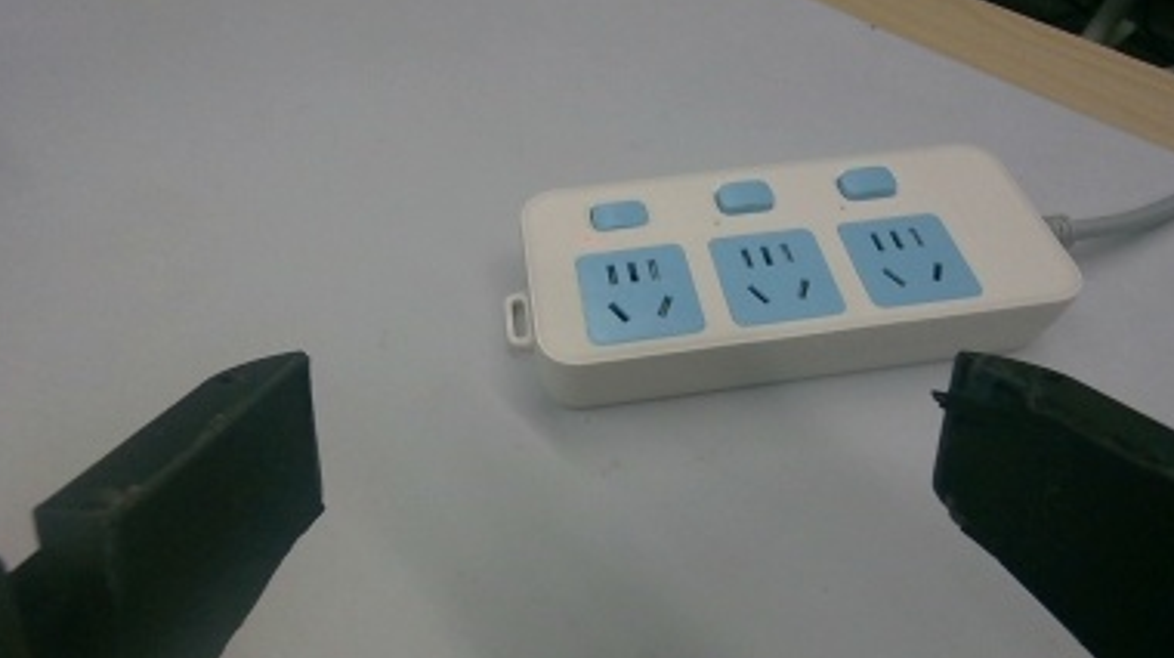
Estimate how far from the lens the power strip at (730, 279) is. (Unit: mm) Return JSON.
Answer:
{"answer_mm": 203}
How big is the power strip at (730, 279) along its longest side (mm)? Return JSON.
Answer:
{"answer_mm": 177}
